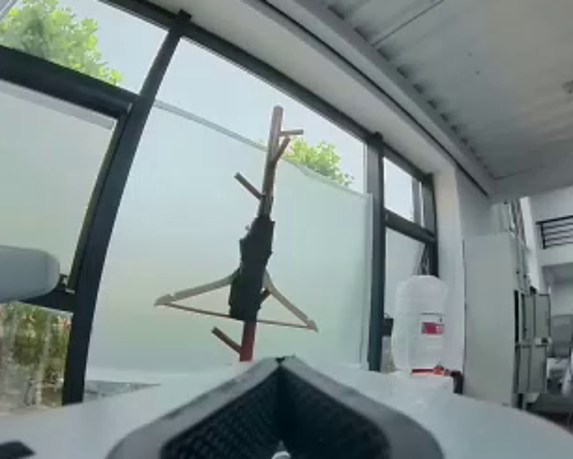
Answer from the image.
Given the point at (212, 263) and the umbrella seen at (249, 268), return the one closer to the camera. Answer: The umbrella seen at (249, 268) is closer.
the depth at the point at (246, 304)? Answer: 2.0 ft or so.
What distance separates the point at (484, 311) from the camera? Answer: It's 6.7 ft away.
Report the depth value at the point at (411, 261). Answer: Somewhere near 7.8 ft.
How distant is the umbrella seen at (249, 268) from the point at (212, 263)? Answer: Roughly 2.3 ft in a straight line.
